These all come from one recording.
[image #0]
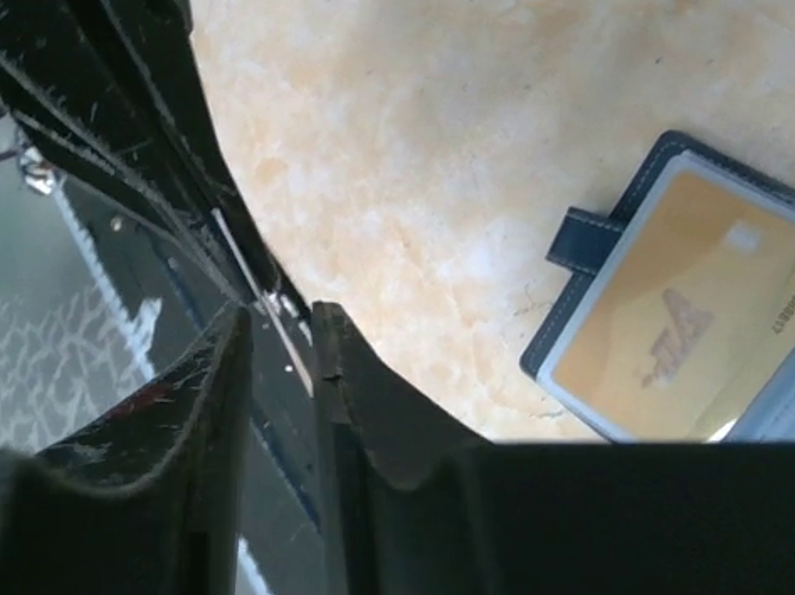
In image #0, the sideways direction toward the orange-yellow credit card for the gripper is right.
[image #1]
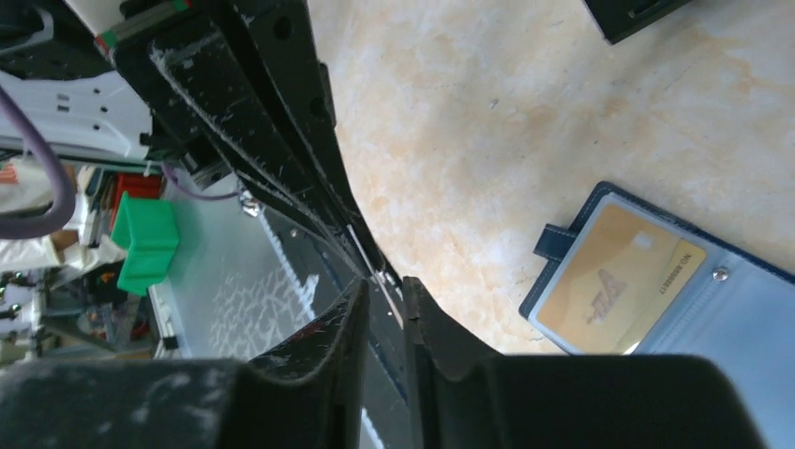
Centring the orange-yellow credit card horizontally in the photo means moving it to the left.
